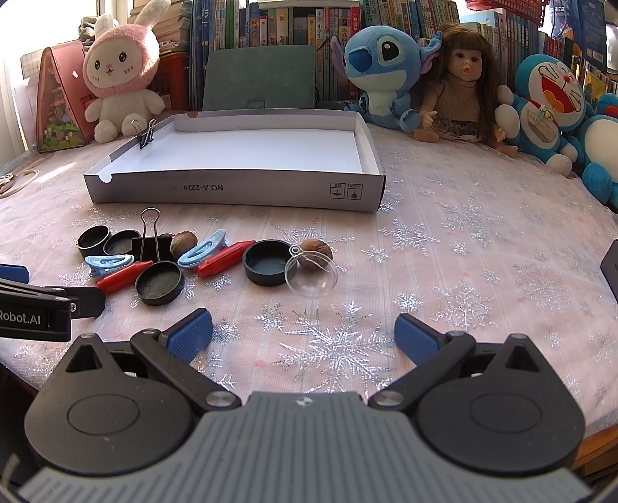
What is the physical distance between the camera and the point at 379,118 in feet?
1.468

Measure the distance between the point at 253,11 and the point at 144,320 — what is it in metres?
0.601

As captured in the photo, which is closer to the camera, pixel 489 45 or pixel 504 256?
pixel 504 256

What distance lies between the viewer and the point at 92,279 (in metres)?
0.170

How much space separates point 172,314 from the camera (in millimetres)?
155

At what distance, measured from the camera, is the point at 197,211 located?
0.239m

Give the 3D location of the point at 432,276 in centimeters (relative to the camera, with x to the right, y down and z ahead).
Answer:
(8.8, 2.1, 18.5)

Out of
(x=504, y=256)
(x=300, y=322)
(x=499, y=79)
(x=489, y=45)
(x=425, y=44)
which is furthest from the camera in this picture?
(x=425, y=44)

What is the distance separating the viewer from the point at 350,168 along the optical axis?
0.303m

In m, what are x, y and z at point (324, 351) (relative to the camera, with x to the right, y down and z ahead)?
(0.010, 0.054, 0.142)

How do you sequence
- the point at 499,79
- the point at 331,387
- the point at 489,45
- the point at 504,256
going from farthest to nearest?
the point at 499,79
the point at 489,45
the point at 504,256
the point at 331,387

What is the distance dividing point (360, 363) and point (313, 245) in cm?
7.7

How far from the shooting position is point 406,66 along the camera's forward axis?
36.5 centimetres

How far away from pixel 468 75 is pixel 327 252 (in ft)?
1.438

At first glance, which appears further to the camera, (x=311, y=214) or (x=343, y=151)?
(x=343, y=151)

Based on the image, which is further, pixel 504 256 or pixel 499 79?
pixel 499 79

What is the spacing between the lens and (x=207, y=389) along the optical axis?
6.0 cm

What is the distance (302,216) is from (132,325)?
0.497ft

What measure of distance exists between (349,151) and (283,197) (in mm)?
152

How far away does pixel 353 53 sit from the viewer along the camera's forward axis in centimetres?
38.2

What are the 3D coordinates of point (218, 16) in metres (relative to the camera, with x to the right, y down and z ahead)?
(-0.177, -0.468, 0.430)

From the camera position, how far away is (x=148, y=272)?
172mm

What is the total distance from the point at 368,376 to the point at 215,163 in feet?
0.904
